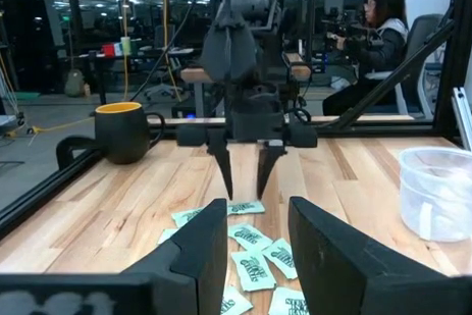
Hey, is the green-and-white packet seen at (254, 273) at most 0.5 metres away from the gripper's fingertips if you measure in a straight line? yes
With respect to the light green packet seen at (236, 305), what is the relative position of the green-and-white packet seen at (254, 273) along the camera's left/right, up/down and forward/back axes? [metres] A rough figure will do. 0.02 right, 0.02 up and 0.04 forward
